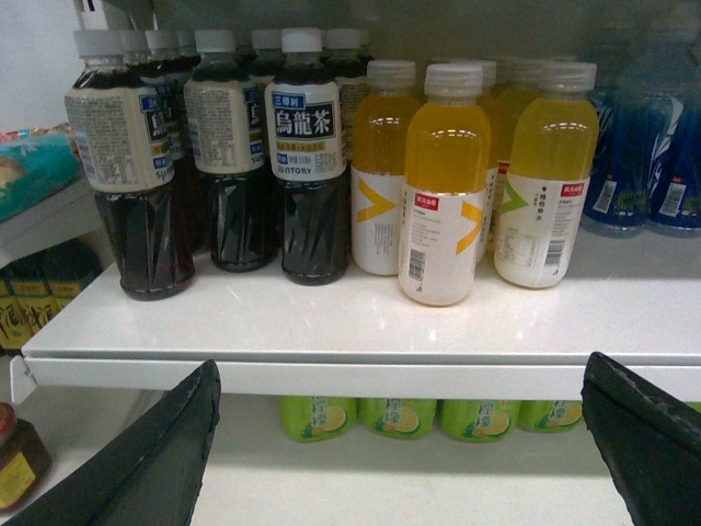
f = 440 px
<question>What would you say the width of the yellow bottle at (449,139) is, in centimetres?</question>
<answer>6.0</answer>
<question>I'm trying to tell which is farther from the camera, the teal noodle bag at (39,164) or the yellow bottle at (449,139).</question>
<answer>teal noodle bag</answer>
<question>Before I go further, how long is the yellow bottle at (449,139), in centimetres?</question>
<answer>18.7</answer>
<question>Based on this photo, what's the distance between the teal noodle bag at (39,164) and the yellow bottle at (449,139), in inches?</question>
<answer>16.3</answer>
